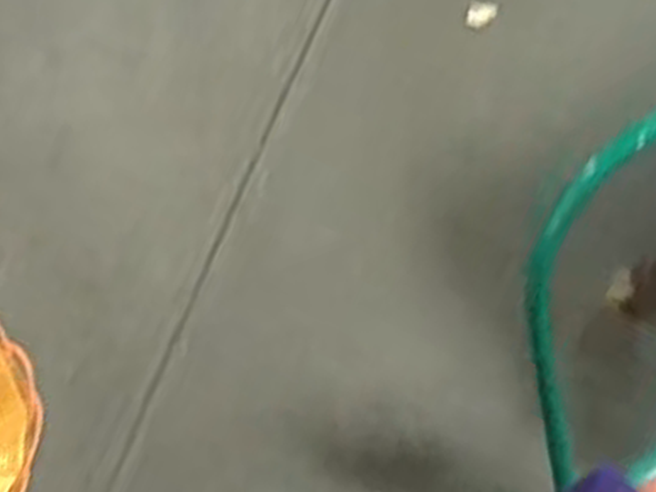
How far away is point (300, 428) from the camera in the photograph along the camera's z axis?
1520 mm

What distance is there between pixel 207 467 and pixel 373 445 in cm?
22.8

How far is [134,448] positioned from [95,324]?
0.19 metres

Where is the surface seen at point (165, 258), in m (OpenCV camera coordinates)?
(-0.245, 0.018, 1.652)

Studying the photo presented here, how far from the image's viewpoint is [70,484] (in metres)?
1.50

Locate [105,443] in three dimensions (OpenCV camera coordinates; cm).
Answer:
(-30.7, 27.0, 152.4)

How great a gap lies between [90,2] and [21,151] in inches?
12.15

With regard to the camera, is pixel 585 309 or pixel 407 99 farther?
pixel 407 99

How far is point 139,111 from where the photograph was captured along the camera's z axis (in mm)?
1758

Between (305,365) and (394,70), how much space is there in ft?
1.78

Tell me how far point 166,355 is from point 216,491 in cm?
20.7

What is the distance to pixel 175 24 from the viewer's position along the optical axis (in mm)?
1839

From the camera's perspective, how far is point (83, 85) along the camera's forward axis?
178.1 centimetres

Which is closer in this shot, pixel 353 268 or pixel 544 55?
pixel 353 268

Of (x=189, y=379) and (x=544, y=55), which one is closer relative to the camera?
(x=189, y=379)

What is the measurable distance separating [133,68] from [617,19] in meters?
0.79

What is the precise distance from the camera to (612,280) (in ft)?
5.07

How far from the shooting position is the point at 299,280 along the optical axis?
163.3cm

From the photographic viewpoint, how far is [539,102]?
173.8cm

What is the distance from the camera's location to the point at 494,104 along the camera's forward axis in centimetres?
176.6

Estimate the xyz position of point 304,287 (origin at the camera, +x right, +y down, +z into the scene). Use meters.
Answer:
(-0.036, 0.060, 1.627)
